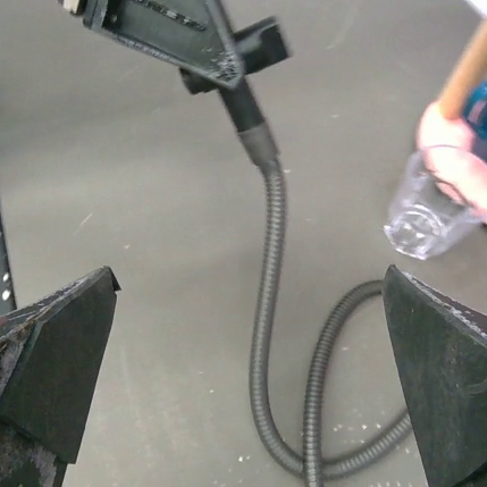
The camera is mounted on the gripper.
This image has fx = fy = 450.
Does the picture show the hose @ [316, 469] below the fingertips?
yes
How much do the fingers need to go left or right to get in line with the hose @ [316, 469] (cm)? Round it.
right by 4 cm
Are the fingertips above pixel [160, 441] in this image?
yes
